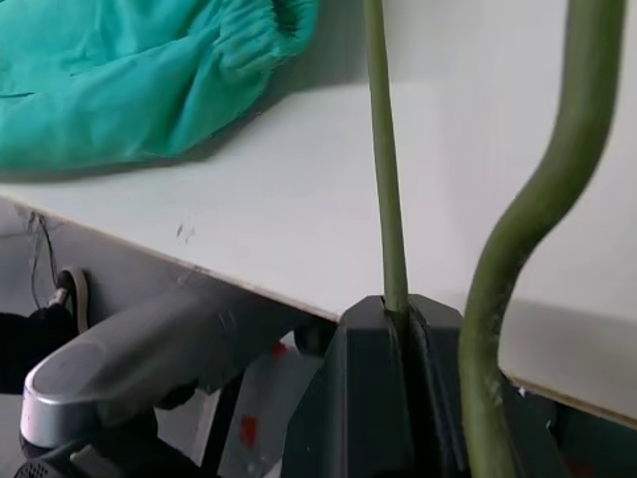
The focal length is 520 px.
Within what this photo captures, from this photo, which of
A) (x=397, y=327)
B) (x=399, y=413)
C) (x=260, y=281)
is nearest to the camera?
(x=399, y=413)

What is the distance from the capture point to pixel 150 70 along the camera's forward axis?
191 mm

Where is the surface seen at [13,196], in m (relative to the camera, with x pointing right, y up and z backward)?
(-0.150, 0.021, -0.263)

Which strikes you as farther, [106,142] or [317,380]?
[106,142]

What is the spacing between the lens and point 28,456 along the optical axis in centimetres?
37.6

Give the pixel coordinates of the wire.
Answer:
[379, 143]

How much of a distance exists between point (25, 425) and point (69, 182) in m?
0.240

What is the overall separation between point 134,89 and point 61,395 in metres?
0.276

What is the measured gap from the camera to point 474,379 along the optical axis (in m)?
0.058

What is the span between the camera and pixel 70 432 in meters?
0.373

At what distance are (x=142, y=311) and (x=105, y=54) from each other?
0.902 feet

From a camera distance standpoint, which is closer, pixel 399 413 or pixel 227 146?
pixel 399 413

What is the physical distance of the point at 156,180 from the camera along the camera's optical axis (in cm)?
20.6

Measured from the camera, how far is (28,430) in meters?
0.381

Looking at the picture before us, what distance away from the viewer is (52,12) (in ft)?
0.785

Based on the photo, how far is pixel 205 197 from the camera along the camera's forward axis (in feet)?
0.625

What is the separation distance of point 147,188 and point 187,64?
0.170 ft

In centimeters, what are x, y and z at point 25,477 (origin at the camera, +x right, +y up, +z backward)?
(-16.7, -13.6, -29.7)
